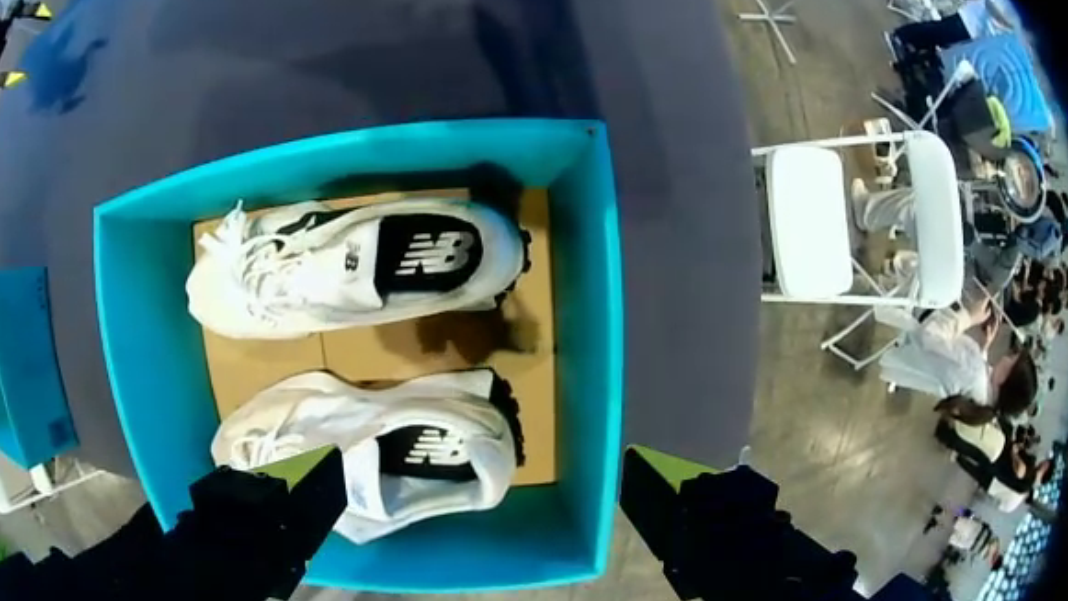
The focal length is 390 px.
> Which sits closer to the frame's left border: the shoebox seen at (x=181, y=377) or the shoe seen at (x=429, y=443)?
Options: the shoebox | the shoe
the shoebox
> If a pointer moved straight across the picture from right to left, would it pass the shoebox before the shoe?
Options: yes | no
no
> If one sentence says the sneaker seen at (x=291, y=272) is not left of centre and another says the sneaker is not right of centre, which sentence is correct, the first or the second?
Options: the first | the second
the second
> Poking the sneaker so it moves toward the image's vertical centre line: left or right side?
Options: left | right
left
